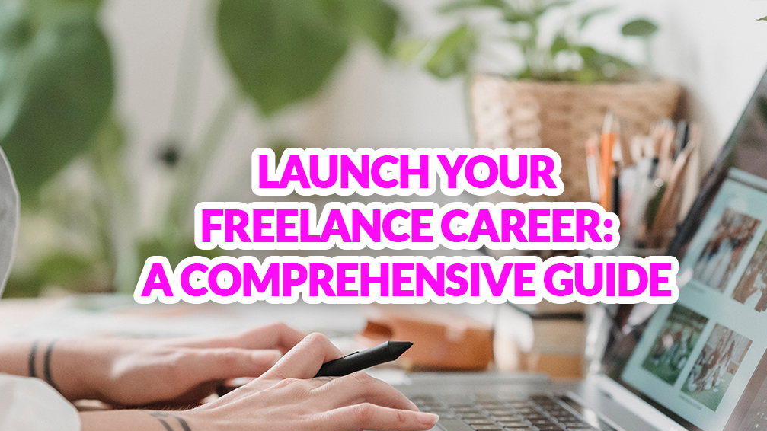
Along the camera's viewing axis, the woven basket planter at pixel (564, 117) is 115 cm out.
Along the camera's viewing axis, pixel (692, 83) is 116 cm out.
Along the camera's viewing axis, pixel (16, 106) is 162 cm out.
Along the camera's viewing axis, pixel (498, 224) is 116 cm out.
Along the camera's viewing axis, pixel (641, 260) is 104 cm out.
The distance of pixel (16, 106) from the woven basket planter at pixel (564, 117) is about 72 cm.
